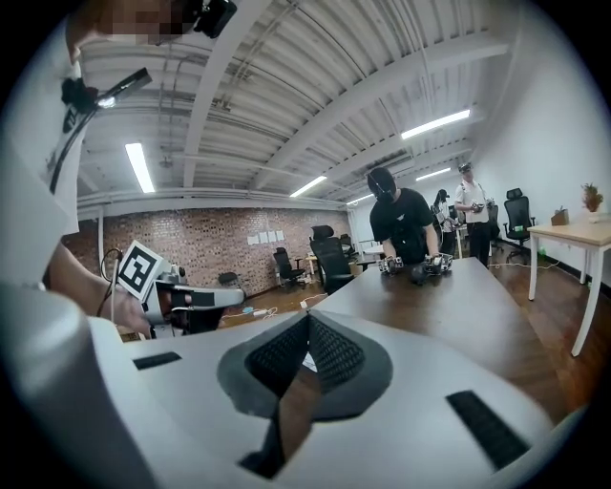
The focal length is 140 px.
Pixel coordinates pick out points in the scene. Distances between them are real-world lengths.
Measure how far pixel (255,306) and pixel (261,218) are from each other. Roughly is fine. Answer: The distance is about 241 centimetres.
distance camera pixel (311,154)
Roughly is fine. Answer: Roughly 297 centimetres from the viewpoint.
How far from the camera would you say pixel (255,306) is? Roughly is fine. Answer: Roughly 290 centimetres.
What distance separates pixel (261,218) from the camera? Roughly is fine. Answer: Close to 408 centimetres.
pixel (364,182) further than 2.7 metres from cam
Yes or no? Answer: Yes.
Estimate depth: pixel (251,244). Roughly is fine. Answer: 375 centimetres, roughly.
